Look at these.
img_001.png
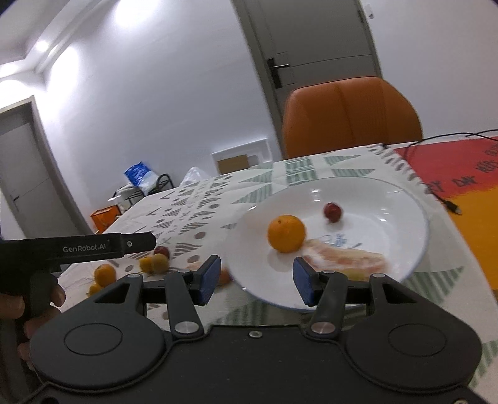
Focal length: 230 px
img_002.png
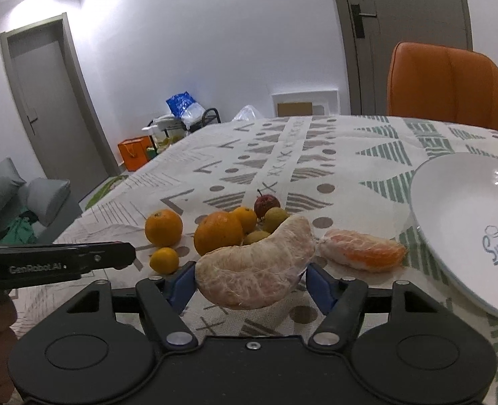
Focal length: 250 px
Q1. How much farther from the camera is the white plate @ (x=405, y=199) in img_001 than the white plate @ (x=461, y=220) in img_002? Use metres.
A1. 0.05

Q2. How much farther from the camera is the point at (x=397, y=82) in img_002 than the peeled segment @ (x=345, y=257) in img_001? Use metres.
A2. 0.31

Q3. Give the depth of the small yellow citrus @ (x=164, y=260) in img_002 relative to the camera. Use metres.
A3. 0.21

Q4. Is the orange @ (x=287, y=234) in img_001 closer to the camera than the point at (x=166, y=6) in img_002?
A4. Yes.

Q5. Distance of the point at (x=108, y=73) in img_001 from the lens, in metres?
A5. 1.58

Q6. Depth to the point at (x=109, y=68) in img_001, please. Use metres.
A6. 1.56

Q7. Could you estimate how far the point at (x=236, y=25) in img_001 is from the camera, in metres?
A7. 1.33

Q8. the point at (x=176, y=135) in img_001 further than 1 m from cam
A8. Yes.

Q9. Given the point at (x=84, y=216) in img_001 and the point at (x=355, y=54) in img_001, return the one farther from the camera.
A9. point at (x=84, y=216) in img_001

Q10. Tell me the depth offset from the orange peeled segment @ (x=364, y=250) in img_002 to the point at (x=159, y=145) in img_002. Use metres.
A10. 1.94

